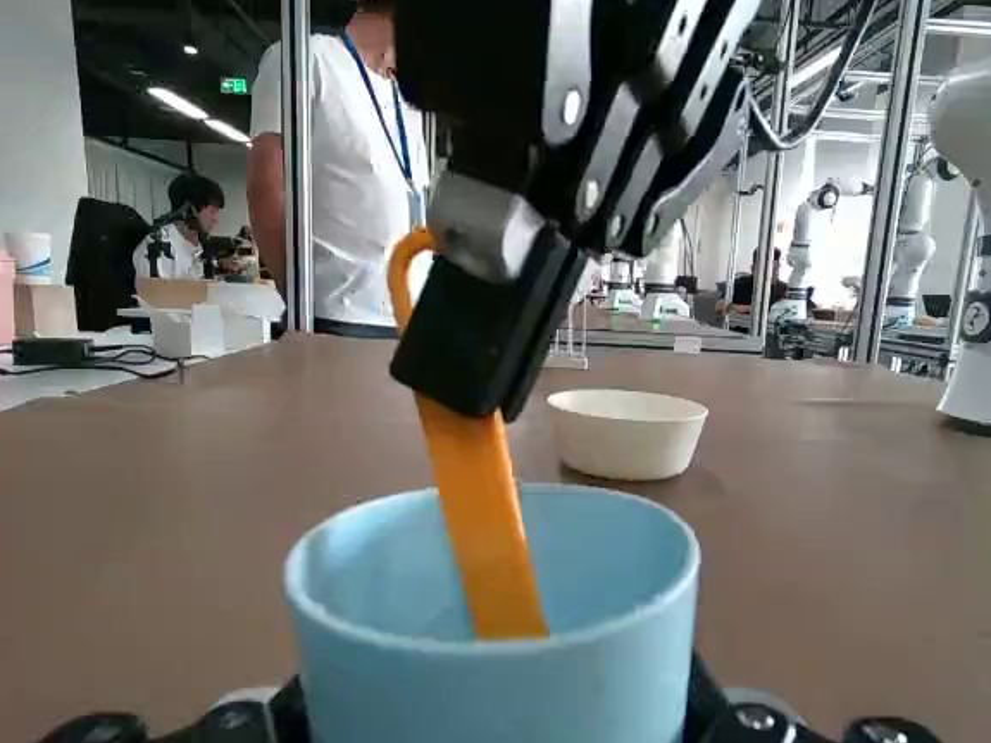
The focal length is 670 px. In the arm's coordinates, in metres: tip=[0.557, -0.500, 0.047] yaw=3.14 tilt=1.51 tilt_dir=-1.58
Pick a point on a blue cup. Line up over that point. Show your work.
Blue cup: pixel (498, 680)
Going straight down, the gripper lands at: (517, 638)
Error right in the picture ≈ 0.001 m
Error up in the picture ≈ -0.067 m
Picture right, in the arm's axes = (cos(yaw), sin(yaw)) = (cos(3.14), sin(3.14)) = (-1.000, 0.002)
Picture up, in the arm's axes = (-sin(yaw), cos(yaw)) = (-0.002, -1.000)
Move = error right * picture right + error up * picture up = 0.001 * (-1.000, 0.002) + (-0.067) * (-0.002, -1.000) = (-0.001, 0.067) m
New position = tip + move = (0.557, -0.500) + (-0.001, 0.067) = (0.556, -0.433) m
Length of the move = sqrt((-0.001)^2 + 0.067^2) = 0.067 m
Lined up to begin with (within 0.02 m)? 0.067 >= 0.02, so no
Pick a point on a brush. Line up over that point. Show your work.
Brush: pixel (479, 514)
Going straight down, the gripper lands at: (517, 638)
Error right in the picture ≈ -0.007 m
Error up in the picture ≈ -0.017 m (measured parallel to the ground, though from here the point appears above the landing spot)
Picture right, in the arm's axes = (cos(yaw), sin(yaw)) = (cos(3.14), sin(3.14)) = (-1.000, 0.002)
Picture up, in the arm's axes = (-sin(yaw), cos(yaw)) = (-0.002, -1.000)
Move = error right * picture right + error up * picture up = -0.007 * (-1.000, 0.002) + (-0.017) * (-0.002, -1.000) = (0.007, 0.017) m
New position = tip + move = (0.557, -0.500) + (0.007, 0.017) = (0.564, -0.483) m
Length of the move = sqrt(0.007^2 + 0.017^2) = 0.018 m
Lined up to begin with (within 0.02 m)? 0.018 < 0.02, so yes
